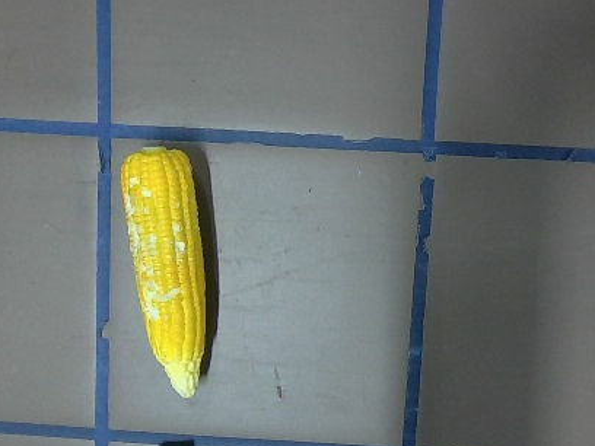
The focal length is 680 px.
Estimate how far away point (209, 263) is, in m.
0.506
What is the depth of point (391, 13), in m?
0.474
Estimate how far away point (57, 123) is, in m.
0.493
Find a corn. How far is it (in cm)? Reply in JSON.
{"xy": [158, 187], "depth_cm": 46.1}
